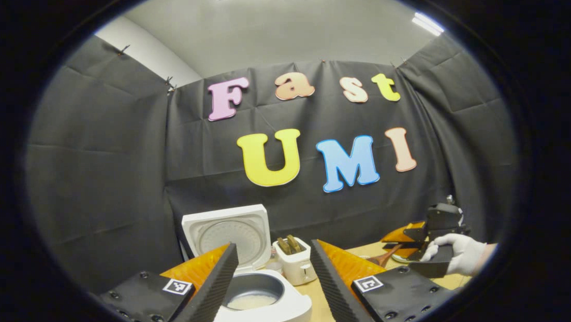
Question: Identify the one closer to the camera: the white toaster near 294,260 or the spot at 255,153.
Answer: The white toaster near 294,260

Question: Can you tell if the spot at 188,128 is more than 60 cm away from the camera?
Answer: Yep

